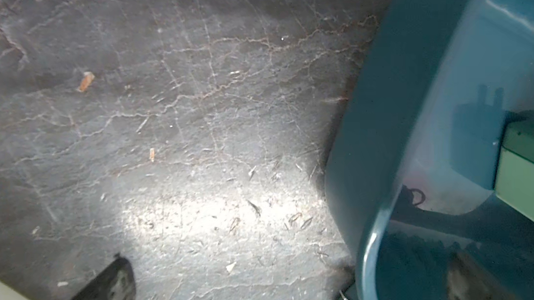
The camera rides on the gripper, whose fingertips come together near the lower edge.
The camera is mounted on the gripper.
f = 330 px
[INFO] Cam-frame TCP up/down to face the blue box seen at x=397, y=131: Up
[INFO] the blue box seen at x=397, y=131 forward distance from tips along the gripper's pointing direction: 3.4 centimetres
[INFO] the blue box seen at x=397, y=131 left or right of hand: Right
